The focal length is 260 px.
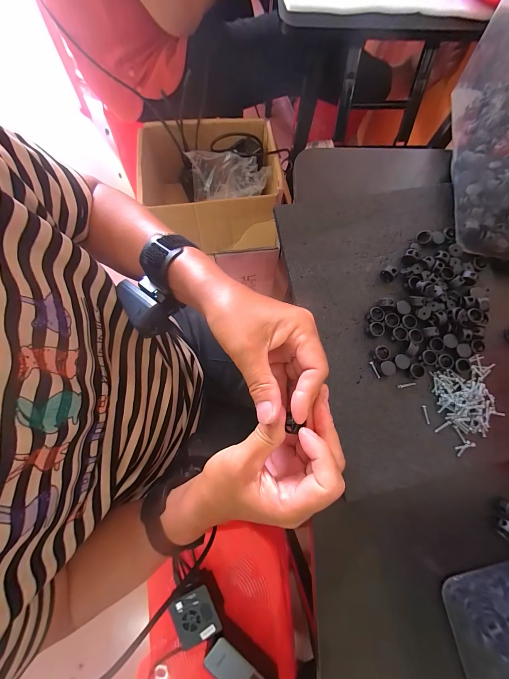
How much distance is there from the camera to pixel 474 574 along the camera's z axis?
25.8cm

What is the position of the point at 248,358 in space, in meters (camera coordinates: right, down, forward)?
(-0.005, 0.014, 0.191)

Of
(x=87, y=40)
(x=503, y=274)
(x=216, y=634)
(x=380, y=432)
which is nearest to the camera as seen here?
(x=380, y=432)

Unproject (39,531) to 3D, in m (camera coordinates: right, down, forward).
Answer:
(-0.161, 0.143, 0.198)

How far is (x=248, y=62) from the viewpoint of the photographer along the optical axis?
61.3 centimetres

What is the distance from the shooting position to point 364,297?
1.034 ft

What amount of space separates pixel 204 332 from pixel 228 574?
45.5 cm

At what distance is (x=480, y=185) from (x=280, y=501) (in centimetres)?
41.6

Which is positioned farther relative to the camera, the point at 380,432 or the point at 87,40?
the point at 87,40

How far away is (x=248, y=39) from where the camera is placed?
58.5 centimetres

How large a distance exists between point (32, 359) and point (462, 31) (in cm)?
75.3

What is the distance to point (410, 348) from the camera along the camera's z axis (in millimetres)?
287

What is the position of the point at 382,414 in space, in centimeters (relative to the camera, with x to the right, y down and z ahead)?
(13.9, 8.2, 28.7)

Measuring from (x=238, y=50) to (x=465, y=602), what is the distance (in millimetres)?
989

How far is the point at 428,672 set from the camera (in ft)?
0.841

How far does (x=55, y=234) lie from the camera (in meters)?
0.212

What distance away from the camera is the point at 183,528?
215 millimetres

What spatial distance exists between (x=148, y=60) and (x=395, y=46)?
2.512ft

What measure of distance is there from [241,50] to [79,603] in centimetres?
97.5

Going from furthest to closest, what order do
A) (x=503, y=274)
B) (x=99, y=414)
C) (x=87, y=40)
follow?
(x=87, y=40) → (x=503, y=274) → (x=99, y=414)

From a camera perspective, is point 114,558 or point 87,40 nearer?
point 114,558

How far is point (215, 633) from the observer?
1.473 ft

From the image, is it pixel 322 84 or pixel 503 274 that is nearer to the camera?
pixel 503 274
